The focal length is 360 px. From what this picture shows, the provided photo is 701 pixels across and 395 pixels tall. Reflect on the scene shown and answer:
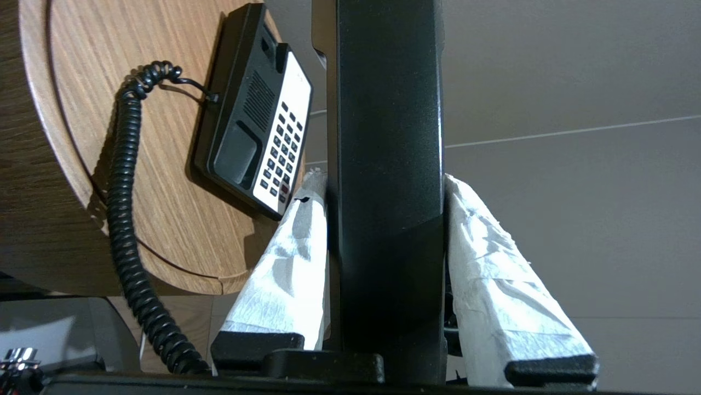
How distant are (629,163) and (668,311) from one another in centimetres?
39.5

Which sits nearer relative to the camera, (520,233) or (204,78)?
(204,78)

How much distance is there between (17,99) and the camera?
21.8 cm

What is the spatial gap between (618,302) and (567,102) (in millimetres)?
539

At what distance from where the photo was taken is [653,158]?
0.976 meters

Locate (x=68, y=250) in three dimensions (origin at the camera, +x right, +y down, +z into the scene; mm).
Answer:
(-217, 33, 268)

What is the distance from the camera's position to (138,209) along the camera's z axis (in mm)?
280

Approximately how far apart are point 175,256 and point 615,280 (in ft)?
3.515

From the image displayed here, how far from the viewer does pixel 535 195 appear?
106.8 centimetres

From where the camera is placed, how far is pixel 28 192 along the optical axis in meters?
0.244

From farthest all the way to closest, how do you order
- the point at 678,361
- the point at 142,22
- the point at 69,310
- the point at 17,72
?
1. the point at 678,361
2. the point at 69,310
3. the point at 142,22
4. the point at 17,72

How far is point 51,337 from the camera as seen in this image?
55.8 cm

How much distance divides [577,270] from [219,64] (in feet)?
3.353

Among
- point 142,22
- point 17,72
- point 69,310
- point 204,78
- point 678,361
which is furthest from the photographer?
point 678,361

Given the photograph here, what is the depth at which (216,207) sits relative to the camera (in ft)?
1.238

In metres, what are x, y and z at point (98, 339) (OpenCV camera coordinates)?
(-0.454, 0.236, 0.629)

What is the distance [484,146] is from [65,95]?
3.668 feet

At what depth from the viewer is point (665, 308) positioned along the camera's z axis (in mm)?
898

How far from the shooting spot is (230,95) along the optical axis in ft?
1.179

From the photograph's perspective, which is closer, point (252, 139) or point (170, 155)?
point (170, 155)

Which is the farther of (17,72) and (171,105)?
(171,105)

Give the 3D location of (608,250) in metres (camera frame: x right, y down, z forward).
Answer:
(0.690, 0.118, 0.966)

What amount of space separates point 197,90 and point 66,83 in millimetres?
132
